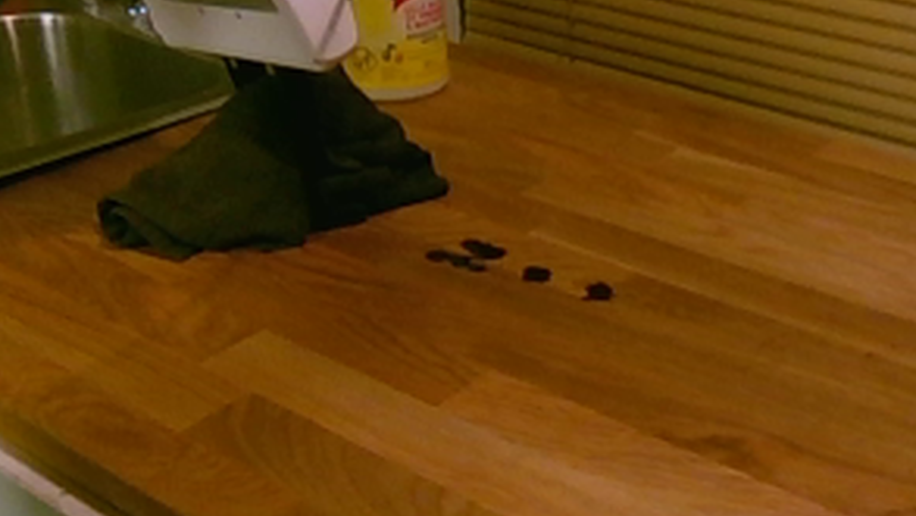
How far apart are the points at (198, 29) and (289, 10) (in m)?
0.13
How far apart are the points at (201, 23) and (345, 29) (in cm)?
13.1
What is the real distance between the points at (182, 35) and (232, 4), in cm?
8.7
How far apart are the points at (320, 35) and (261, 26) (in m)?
0.05
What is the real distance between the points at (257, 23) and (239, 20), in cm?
2.2
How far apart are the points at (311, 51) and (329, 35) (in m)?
0.02
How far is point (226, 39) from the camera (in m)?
0.86
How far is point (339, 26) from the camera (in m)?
0.80
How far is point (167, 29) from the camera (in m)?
0.91
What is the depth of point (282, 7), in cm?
78.0
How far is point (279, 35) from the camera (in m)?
0.81
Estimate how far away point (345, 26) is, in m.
0.81
